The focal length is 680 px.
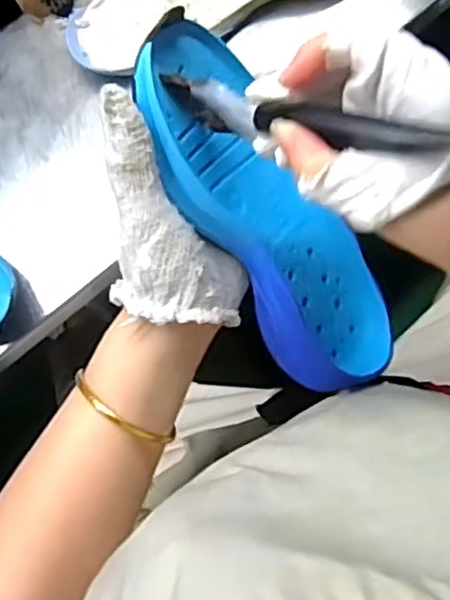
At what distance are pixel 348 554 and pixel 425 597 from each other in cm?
3.9

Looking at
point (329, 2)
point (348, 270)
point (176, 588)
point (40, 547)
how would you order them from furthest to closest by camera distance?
point (329, 2) > point (348, 270) > point (40, 547) > point (176, 588)

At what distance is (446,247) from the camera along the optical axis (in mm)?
287

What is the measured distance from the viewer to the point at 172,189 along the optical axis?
34.4cm

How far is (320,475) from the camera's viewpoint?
311mm

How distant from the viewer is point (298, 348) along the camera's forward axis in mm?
396

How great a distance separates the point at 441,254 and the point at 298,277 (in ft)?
0.40

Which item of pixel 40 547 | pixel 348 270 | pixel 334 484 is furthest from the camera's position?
pixel 348 270

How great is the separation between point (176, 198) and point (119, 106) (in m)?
0.06

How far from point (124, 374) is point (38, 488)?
67mm

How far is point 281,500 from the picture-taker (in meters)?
0.29

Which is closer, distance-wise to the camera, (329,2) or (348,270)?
(348,270)

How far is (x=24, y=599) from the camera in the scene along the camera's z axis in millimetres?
339

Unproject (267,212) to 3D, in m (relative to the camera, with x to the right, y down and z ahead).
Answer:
(0.024, -0.050, 0.382)

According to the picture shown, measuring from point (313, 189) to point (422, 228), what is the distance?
0.161 feet

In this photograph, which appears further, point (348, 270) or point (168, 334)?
point (348, 270)

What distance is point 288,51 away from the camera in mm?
598

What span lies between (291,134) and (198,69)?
3.58 inches

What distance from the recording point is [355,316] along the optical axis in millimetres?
422

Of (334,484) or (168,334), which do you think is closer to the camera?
(334,484)

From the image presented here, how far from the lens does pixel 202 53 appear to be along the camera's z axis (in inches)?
13.83

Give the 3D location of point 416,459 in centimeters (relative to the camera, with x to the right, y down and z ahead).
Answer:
(8.1, 6.6, 30.1)

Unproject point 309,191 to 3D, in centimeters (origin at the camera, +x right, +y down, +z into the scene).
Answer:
(3.6, -4.6, 28.3)
